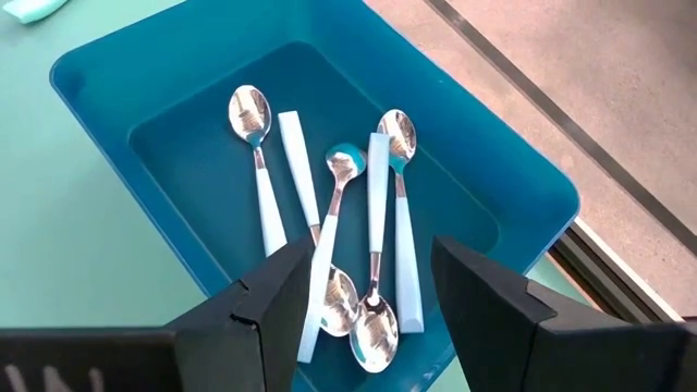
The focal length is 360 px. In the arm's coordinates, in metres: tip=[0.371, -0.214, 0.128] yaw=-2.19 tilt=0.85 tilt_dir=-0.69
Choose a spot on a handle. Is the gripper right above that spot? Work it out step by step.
Handle: pixel (325, 245)
Where the gripper would land: (351, 315)
Gap right in the image: about -0.017 m
Gap up in the image: about 0.042 m
Image right, in the arm's axes = (cos(yaw), sin(yaw)) = (cos(-2.19), sin(-2.19)) = (-0.580, -0.814)
Image up, in the arm's axes = (-sin(yaw), cos(yaw)) = (0.814, -0.580)
Move = gap right * image right + gap up * image up = -0.017 * (-0.580, -0.814) + 0.042 * (0.814, -0.580) = (0.044, -0.011) m
Target = tip + move = (0.371, -0.214) + (0.044, -0.011) = (0.415, -0.225) m
Length of the move = sqrt(0.044^2 + (-0.011)^2) = 0.045 m
Lined up (within 0.02 m)? 0.045 >= 0.02, so no
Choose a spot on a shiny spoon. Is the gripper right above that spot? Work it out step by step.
Shiny spoon: pixel (374, 337)
Where the gripper would land: (351, 315)
Gap right in the image: about 0.014 m
Gap up in the image: about -0.012 m
Image right, in the arm's axes = (cos(yaw), sin(yaw)) = (cos(-2.19), sin(-2.19)) = (-0.580, -0.814)
Image up, in the arm's axes = (-sin(yaw), cos(yaw)) = (0.814, -0.580)
Move = gap right * image right + gap up * image up = 0.014 * (-0.580, -0.814) + (-0.012) * (0.814, -0.580) = (-0.018, -0.004) m
Target = tip + move = (0.371, -0.214) + (-0.018, -0.004) = (0.353, -0.218) m
Length of the move = sqrt((-0.018)^2 + (-0.004)^2) = 0.018 m
Lined up (within 0.02 m)? 0.018 < 0.02, so yes
